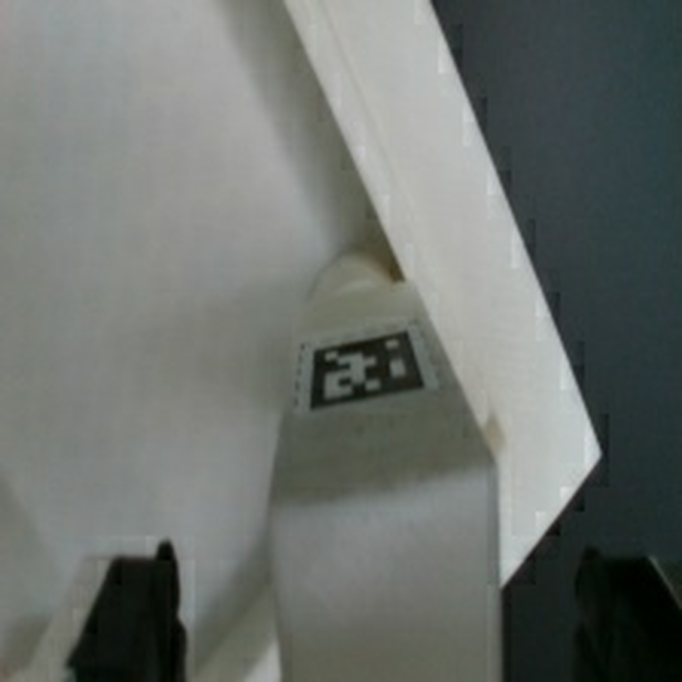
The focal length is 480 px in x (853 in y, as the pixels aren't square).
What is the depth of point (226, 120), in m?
0.137
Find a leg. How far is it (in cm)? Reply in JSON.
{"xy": [382, 458], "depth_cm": 6.8}
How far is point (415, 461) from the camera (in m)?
0.066
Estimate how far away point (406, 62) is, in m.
0.112
